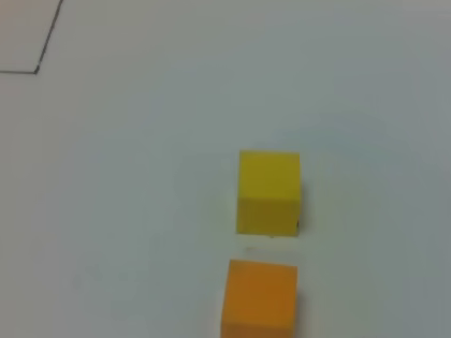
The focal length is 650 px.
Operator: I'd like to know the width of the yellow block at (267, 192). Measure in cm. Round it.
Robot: 4
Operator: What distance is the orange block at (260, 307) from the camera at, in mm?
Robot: 364
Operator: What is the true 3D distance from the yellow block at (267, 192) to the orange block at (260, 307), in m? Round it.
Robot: 0.08
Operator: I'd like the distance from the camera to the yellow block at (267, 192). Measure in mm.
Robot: 415
